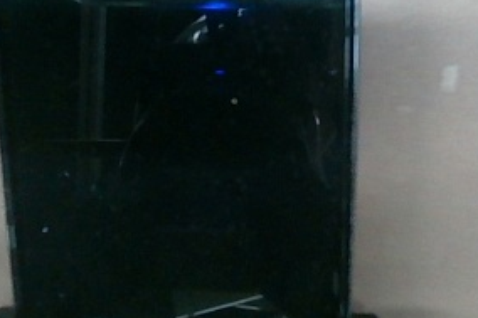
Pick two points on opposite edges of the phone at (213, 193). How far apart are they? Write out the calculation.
Actual span ≈ 6.8 cm
Edge pixels: (5, 193), (352, 193)
Span in pixels = 352 - 5 = 347 px
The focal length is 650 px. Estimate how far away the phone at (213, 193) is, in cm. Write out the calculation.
Depth = focal length × actual span / span in pixels = 650 × 6.8 / 347 = 12.7 cm
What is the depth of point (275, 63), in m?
0.121
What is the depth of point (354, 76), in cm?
12.3
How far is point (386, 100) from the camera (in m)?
0.147
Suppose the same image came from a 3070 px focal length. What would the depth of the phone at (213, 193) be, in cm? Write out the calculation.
Depth = focal length × actual span / span in pixels = 3070 × 6.8 / 347 = 60.2 cm
